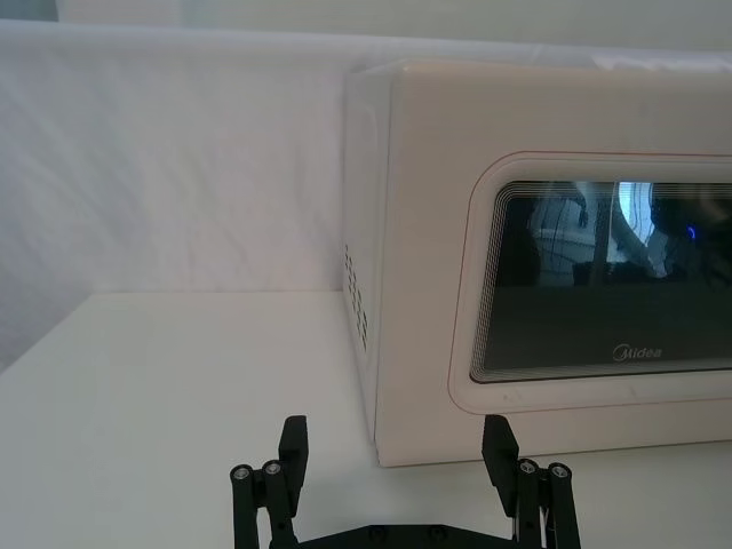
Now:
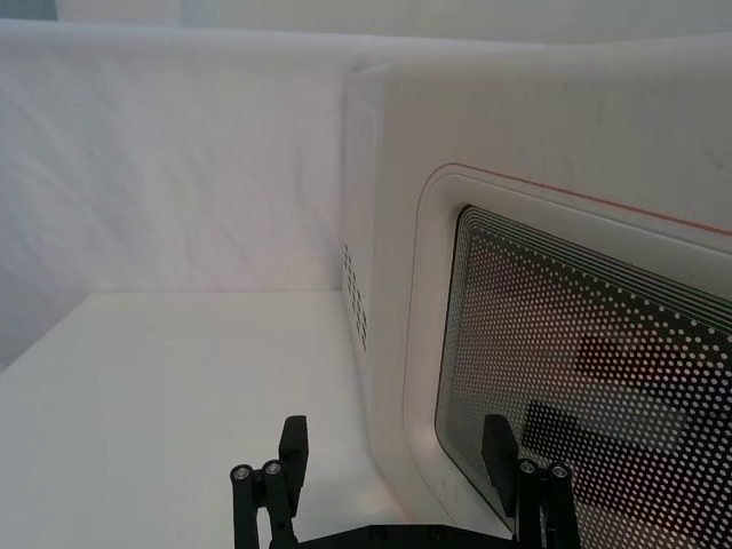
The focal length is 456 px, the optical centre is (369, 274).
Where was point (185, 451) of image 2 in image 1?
[187, 450]
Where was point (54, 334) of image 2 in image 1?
[54, 334]
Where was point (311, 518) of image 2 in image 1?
[313, 517]
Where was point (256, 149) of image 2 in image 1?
[257, 149]
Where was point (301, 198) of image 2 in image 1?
[301, 198]
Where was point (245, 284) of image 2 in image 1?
[245, 284]
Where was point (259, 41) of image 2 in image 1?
[259, 41]
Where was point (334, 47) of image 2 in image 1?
[334, 47]
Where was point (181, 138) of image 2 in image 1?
[181, 138]
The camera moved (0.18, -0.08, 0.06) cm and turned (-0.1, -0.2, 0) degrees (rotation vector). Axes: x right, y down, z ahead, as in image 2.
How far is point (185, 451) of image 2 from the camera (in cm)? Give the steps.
Match in image 1: (187, 450)
Lens distortion: small
Without the rotation = (187, 450) rotated by (0.1, 0.2, 0) degrees = (189, 449)
Disparity in x = 189 - 185 = 4 px, too small to triangulate
Depth by eye ≈ 31.3 cm
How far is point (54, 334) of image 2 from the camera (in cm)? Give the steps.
Match in image 1: (54, 334)
Lens distortion: small
Without the rotation = (54, 334) rotated by (0.1, 0.2, 0) degrees = (56, 333)
Disparity in x = 56 - 54 = 2 px, too small to triangulate
Depth by eye ≈ 44.2 cm
